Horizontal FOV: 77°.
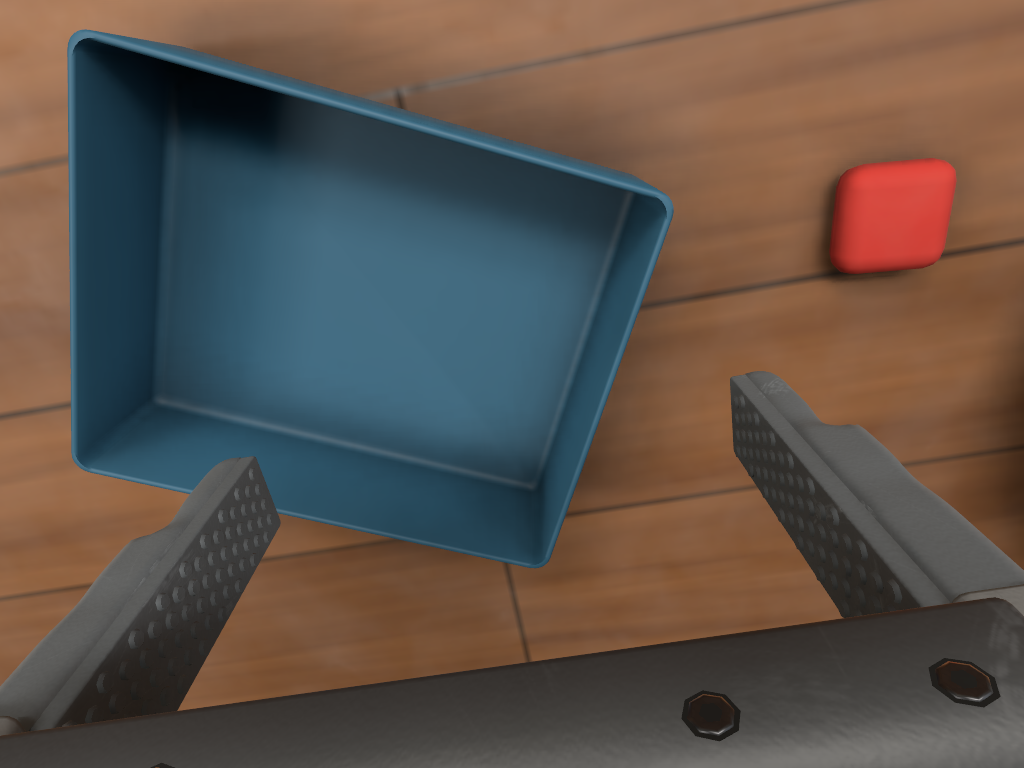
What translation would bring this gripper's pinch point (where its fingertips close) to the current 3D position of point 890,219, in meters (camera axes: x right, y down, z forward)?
(0.174, -0.090, 0.135)

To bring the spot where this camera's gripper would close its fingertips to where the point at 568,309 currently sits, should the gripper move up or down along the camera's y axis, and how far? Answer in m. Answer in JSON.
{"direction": "up", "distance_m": 0.054}

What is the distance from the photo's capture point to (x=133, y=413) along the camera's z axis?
32.4 centimetres

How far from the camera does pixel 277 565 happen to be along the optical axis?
39.3 centimetres

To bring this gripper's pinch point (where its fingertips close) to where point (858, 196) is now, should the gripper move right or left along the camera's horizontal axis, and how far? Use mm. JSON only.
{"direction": "right", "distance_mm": 158}

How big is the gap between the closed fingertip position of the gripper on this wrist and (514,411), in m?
0.194

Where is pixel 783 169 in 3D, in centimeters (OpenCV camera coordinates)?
(12.7, -10.0, 29.9)

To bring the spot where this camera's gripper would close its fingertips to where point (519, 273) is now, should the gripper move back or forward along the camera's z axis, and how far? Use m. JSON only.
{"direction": "forward", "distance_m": 0.164}

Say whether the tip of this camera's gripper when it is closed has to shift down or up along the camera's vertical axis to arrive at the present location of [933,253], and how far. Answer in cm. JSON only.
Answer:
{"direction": "up", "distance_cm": 7.6}

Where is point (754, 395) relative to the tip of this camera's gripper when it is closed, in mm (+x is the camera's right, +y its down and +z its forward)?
(55, -14, -19)

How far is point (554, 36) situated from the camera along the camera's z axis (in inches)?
10.94

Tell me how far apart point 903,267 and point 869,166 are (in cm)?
5.1

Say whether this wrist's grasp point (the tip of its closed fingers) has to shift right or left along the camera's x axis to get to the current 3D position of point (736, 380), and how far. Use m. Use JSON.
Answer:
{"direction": "right", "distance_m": 0.054}

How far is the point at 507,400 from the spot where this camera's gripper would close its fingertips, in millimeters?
191

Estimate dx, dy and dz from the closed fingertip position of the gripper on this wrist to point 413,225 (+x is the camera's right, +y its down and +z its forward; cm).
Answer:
(-4.3, -9.2, 15.5)

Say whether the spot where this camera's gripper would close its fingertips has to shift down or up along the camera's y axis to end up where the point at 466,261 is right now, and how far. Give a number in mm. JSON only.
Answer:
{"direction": "up", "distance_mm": 76}

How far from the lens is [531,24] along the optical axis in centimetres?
27.6

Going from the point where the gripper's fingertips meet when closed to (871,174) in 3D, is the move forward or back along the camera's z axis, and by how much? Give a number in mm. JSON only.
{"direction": "forward", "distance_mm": 130}

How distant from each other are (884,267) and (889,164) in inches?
1.80

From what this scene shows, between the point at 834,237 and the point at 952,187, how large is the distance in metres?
0.050
